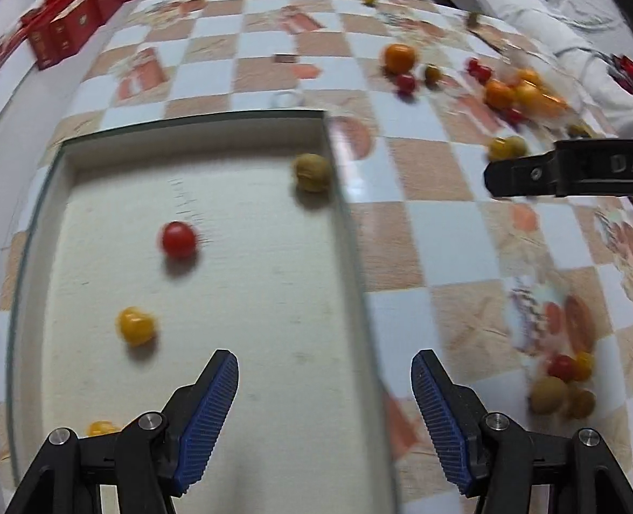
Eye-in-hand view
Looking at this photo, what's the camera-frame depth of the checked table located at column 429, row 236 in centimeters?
22.4 cm from the camera.
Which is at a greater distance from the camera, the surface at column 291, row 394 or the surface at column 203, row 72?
The surface at column 203, row 72.
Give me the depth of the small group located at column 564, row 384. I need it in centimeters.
It's 16.1 cm away.
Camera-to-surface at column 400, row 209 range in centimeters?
Looks like 23.2 cm.
